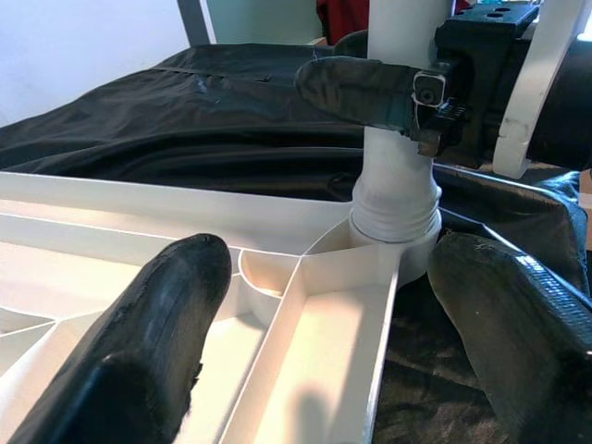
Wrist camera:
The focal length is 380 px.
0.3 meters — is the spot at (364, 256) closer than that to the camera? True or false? True
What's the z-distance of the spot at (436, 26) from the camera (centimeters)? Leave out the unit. 14.8
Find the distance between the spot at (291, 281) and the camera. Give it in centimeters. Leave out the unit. 20.3
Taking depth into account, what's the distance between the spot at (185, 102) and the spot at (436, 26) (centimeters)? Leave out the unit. 36.5
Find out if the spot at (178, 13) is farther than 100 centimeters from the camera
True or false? False
